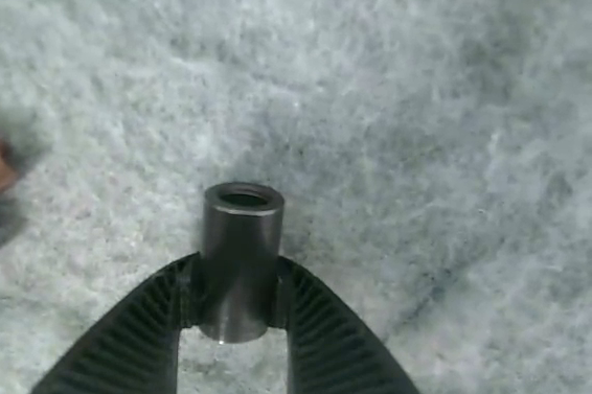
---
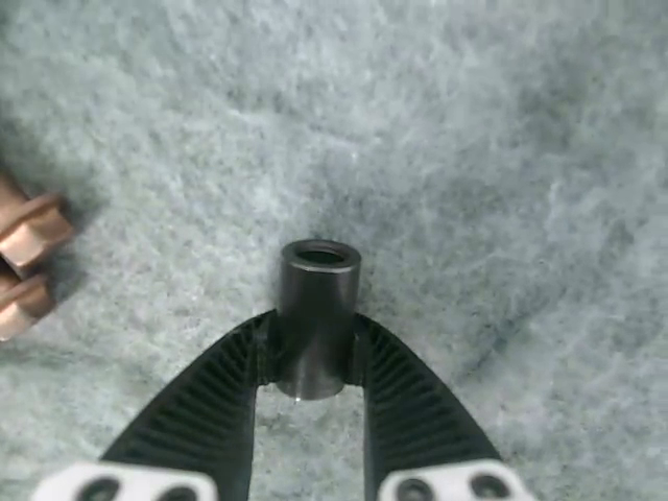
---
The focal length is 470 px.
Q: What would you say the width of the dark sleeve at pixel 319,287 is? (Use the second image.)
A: I'd estimate 17 mm.
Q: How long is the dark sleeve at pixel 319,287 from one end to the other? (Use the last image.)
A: Probably 37 mm.
